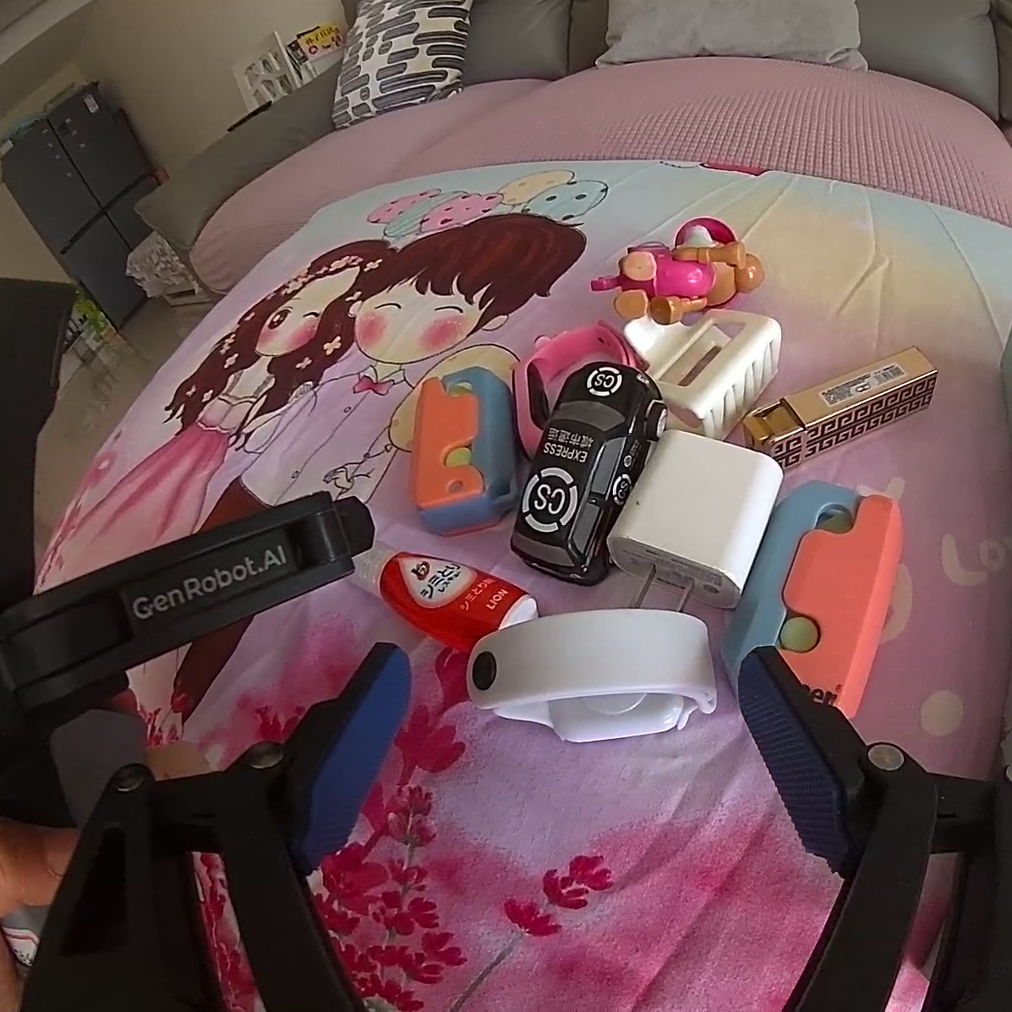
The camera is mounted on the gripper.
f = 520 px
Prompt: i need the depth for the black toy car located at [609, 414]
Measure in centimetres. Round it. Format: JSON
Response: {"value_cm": 16}

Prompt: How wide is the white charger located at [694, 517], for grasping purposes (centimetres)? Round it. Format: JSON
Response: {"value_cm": 4}

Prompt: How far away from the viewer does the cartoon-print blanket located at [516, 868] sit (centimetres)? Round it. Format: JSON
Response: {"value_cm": 12}

